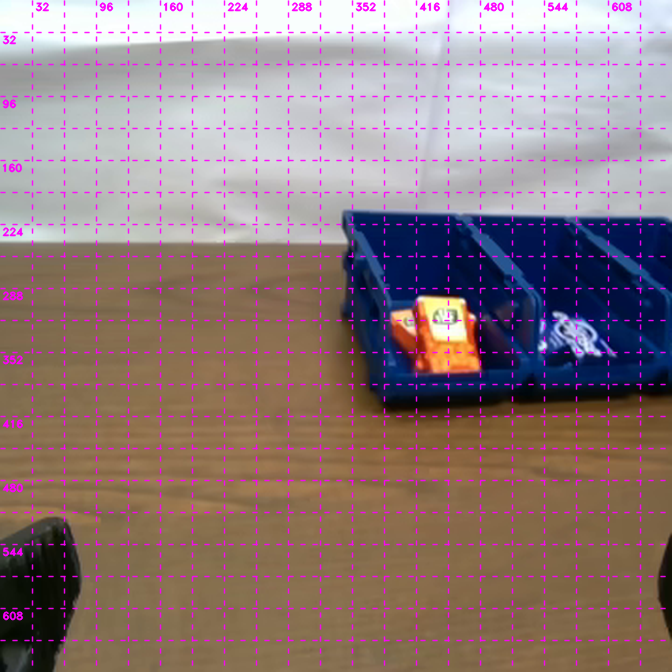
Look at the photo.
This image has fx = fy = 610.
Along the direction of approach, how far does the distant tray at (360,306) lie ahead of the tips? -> around 33.4 cm
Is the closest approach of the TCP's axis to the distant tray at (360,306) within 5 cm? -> no
